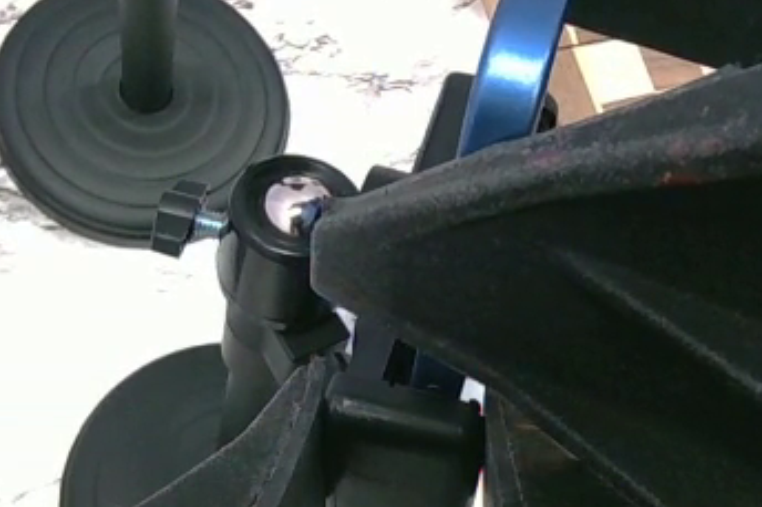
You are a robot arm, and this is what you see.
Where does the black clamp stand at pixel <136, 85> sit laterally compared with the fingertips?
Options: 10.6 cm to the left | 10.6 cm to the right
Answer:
10.6 cm to the left
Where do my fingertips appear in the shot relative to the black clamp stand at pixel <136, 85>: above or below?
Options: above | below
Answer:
below
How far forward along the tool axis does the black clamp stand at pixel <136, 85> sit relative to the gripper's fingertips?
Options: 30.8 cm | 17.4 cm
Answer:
17.4 cm
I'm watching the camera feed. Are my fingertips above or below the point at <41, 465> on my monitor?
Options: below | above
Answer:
above
